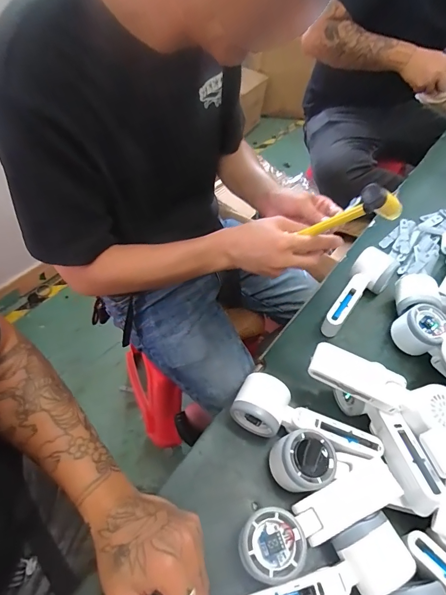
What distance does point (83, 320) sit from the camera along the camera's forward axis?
1425 mm

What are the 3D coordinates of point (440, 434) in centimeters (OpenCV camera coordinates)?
(21.5, 13.5, 36.1)

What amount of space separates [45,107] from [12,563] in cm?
53.6

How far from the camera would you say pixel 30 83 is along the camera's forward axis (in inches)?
14.85

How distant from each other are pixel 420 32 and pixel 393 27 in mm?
119

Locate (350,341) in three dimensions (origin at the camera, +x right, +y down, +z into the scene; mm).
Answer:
(185, 64, 531)

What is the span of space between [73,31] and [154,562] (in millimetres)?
502

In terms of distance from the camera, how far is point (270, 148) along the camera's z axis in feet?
7.624

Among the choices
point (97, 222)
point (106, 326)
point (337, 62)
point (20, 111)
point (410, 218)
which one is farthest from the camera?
point (106, 326)

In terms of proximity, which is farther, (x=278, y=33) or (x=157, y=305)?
(x=157, y=305)

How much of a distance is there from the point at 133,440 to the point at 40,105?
100.7 centimetres

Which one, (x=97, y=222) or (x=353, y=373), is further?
(x=97, y=222)

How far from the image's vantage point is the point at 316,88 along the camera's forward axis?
121.1cm

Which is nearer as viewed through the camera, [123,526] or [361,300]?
[123,526]

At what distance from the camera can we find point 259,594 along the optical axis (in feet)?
1.050

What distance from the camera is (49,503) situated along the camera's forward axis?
53.5cm

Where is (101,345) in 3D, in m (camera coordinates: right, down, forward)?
(-0.463, 0.182, 1.394)

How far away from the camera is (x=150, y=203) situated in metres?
0.715

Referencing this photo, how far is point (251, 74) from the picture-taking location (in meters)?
2.203

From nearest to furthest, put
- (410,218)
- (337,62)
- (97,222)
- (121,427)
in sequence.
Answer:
(97,222) < (410,218) < (337,62) < (121,427)

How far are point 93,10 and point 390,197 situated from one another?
36.7 cm

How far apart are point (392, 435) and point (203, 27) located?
0.470 m

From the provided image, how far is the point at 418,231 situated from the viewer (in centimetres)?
67.7
